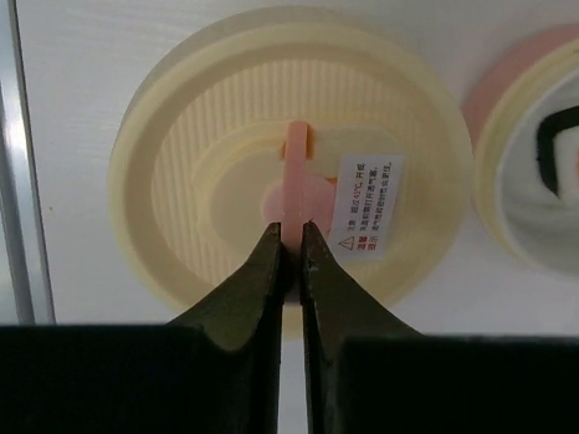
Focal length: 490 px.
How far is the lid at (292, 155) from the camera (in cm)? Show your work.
Real span ≈ 10.8 cm
Opposite edges: (111, 162), (469, 149)
Apparent span = √((469 - 111)² + (162 - 149)²) = 358 px
Depth = focal length × real span / apparent span = 490 × 10.8 / 358 = 14.8 cm
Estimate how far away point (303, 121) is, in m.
0.143
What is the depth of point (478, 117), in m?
0.227
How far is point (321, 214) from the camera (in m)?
0.156
